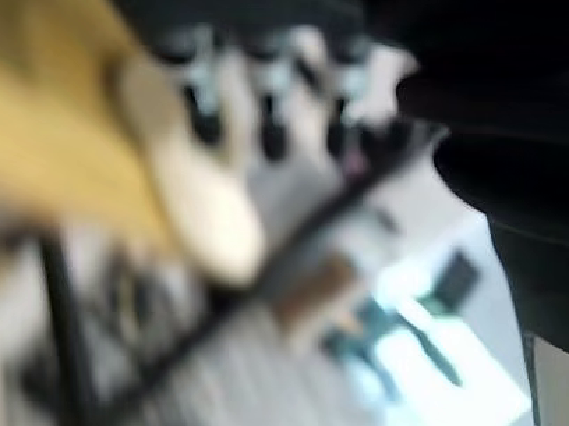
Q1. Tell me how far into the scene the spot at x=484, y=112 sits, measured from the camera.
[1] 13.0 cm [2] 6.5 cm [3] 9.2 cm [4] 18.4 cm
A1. 2

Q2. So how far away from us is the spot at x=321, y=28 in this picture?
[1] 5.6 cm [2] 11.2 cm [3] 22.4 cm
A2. 2

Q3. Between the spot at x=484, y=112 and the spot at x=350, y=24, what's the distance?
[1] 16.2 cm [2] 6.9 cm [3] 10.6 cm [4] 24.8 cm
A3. 2

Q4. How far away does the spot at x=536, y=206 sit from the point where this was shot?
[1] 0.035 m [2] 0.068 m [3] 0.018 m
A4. 2

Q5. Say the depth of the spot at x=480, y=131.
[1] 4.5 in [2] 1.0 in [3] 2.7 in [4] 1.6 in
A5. 3

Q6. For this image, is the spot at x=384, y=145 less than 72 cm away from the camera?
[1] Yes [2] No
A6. 1

